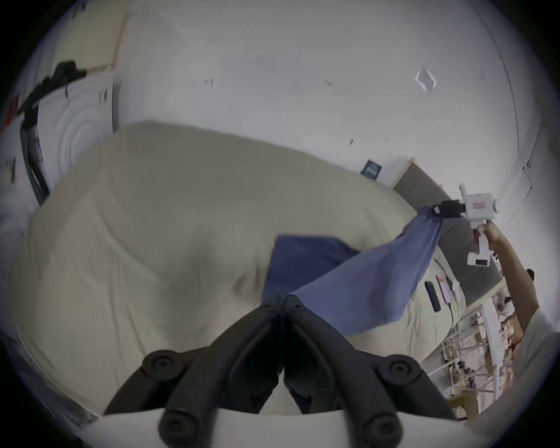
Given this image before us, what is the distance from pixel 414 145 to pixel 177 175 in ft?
5.437

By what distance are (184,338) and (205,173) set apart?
0.484m

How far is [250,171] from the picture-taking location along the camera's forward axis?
624mm

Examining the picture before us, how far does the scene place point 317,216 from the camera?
56.5 cm

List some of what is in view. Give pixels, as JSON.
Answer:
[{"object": "shirt", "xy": [363, 288]}]

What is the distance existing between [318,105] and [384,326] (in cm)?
111.1

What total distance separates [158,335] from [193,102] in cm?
107.5

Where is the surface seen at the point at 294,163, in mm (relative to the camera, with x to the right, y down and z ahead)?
(73, -305, 823)

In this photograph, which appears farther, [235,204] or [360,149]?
[360,149]

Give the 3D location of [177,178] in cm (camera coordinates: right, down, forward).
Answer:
(-32.0, -14.2, 45.8)

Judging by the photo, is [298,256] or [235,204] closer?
[298,256]

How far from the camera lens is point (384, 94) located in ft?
2.543

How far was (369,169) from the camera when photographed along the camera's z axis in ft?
3.971

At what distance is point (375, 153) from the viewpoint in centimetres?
111.1

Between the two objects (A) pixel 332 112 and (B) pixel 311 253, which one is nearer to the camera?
(B) pixel 311 253

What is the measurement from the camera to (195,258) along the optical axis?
0.322 m

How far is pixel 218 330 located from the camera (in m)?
0.247

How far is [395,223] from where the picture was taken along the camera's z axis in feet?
2.568
